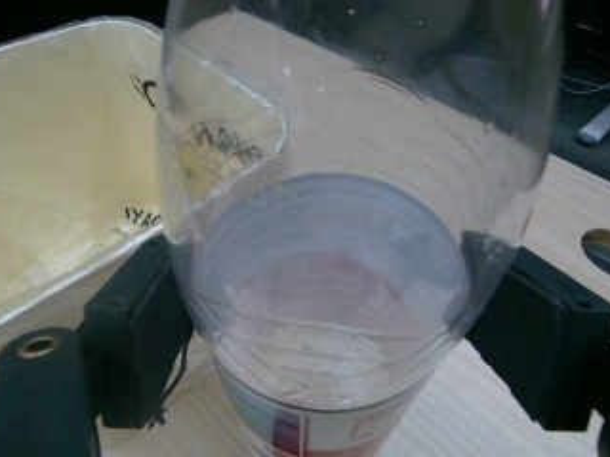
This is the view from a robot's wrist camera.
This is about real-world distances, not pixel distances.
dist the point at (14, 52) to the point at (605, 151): 1667 mm
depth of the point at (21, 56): 210 mm
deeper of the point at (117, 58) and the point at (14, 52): The point at (117, 58)
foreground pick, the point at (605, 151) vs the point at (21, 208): The point at (21, 208)
